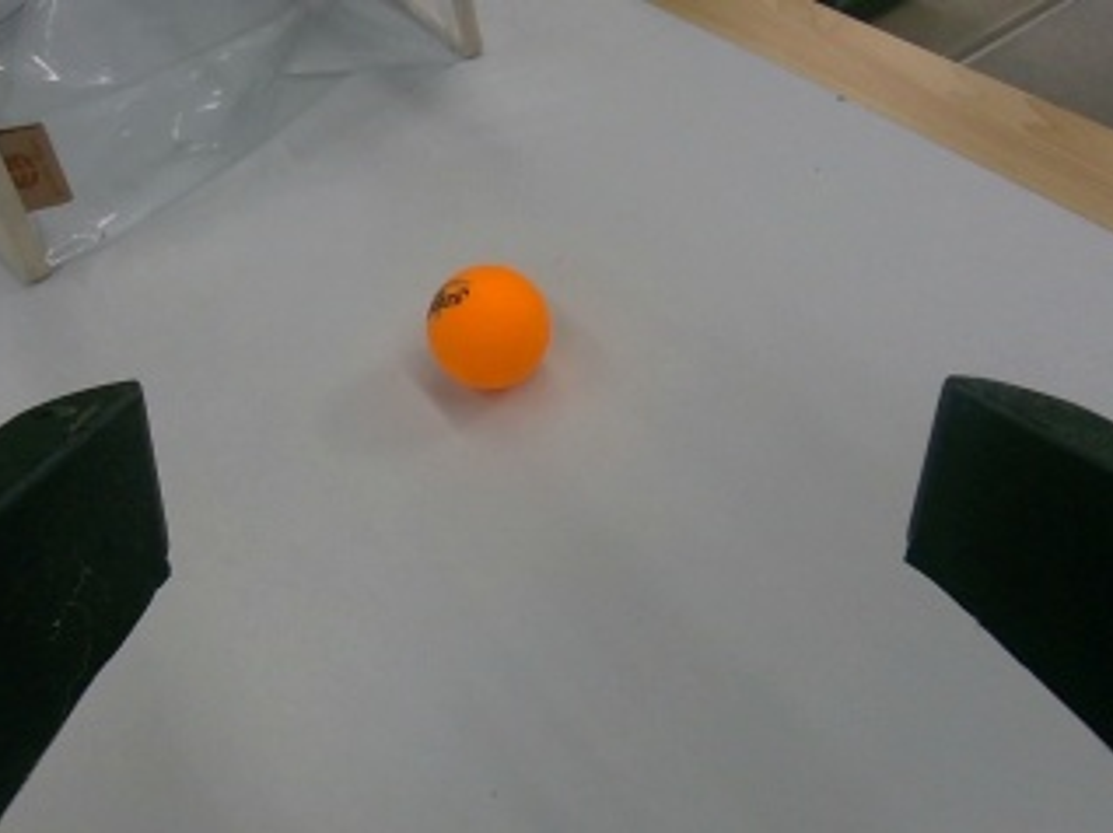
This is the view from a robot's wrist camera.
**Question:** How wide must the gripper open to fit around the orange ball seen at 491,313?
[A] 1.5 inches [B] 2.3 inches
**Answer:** A

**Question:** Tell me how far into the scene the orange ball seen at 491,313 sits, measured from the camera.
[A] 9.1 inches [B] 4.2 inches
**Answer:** A

